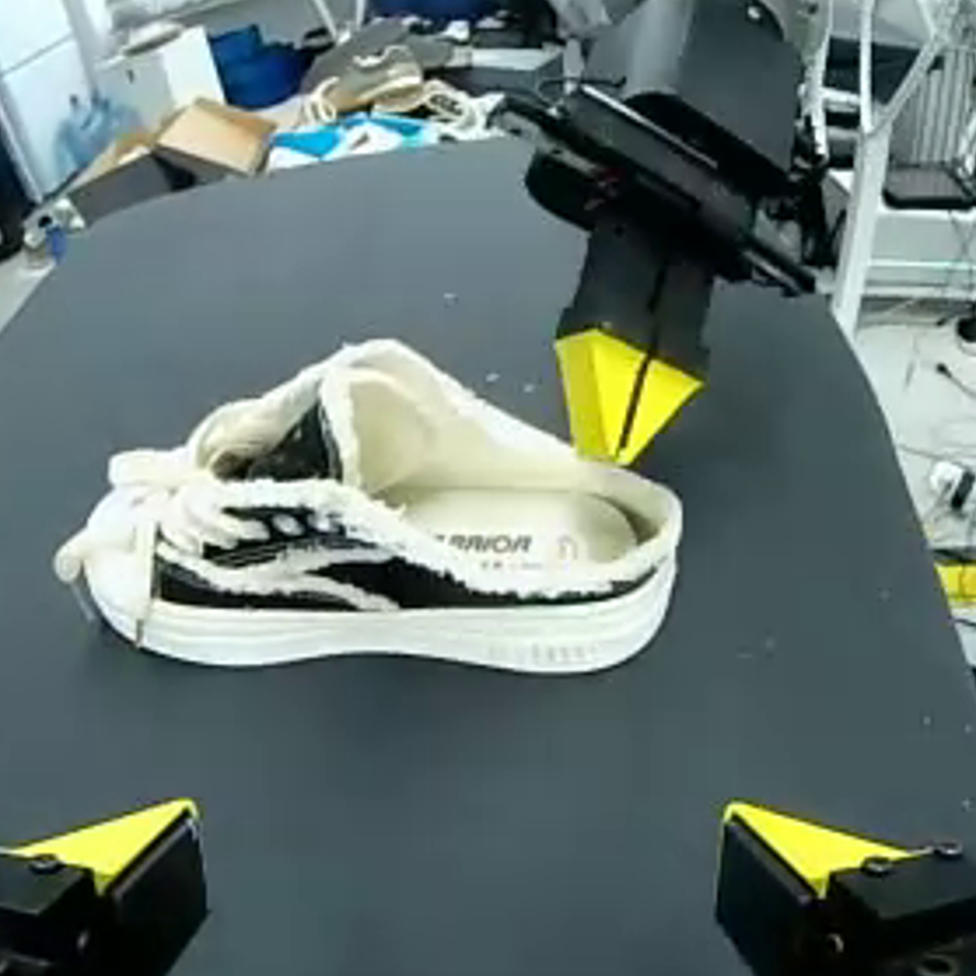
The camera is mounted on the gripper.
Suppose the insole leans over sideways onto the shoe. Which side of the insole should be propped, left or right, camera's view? left
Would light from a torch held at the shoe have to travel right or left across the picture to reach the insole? right
